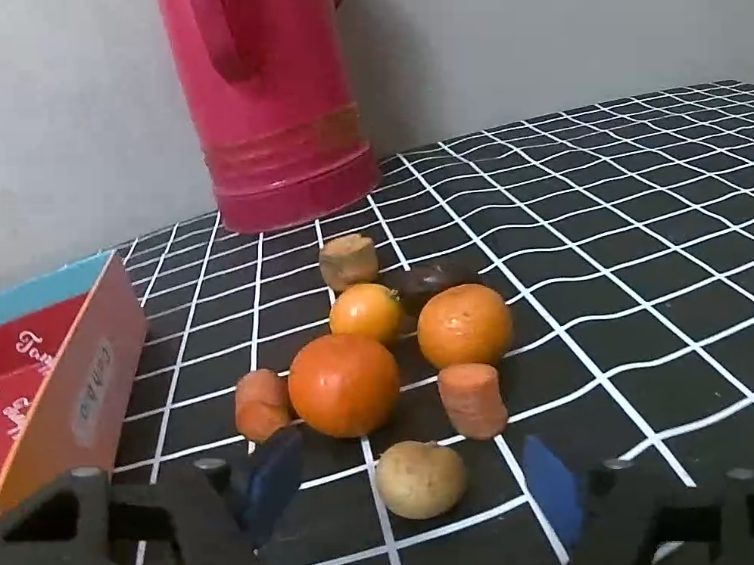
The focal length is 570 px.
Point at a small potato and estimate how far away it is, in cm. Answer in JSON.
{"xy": [421, 478], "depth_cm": 16.1}
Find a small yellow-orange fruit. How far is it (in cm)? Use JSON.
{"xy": [364, 313], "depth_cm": 24.2}
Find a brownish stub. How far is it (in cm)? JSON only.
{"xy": [349, 260], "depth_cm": 31.1}
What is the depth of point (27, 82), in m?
0.446
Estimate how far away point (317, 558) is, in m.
0.163
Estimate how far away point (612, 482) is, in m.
0.090
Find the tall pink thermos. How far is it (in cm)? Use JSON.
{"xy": [257, 28], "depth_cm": 36.2}
